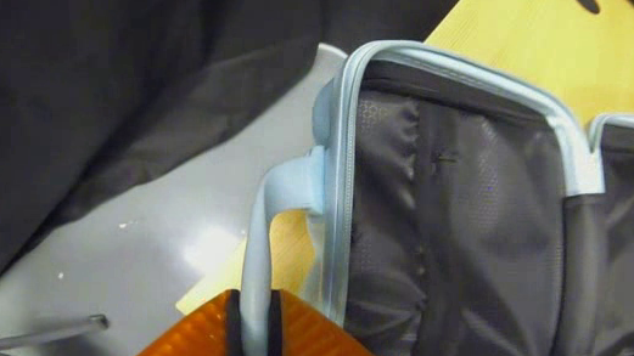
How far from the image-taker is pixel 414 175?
0.785 ft

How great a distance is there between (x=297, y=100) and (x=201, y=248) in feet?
1.694

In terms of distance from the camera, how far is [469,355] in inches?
8.97

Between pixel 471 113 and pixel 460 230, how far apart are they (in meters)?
0.090

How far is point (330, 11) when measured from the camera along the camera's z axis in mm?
971

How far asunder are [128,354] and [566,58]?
1.082 metres

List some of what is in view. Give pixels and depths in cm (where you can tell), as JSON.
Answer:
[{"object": "suitcase lid", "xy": [447, 233], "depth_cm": 24.3}, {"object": "wooden table", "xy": [532, 27], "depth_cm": 38.5}, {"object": "cable", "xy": [0, 344]}]

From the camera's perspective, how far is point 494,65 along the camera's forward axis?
35.7 cm

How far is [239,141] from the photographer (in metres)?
0.980

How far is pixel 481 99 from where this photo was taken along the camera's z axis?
0.778 feet

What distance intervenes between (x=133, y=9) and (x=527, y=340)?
2.017 ft

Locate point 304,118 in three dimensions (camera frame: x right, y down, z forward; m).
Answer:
(-0.032, -0.183, 1.045)

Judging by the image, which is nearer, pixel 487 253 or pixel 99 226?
pixel 487 253

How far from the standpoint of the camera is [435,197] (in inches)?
9.61

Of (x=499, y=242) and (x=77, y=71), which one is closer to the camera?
(x=499, y=242)

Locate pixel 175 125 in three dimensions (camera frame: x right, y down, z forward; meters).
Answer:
(-0.299, -0.124, 0.781)

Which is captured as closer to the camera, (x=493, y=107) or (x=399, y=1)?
(x=493, y=107)

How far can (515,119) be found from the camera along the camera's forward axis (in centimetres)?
26.2
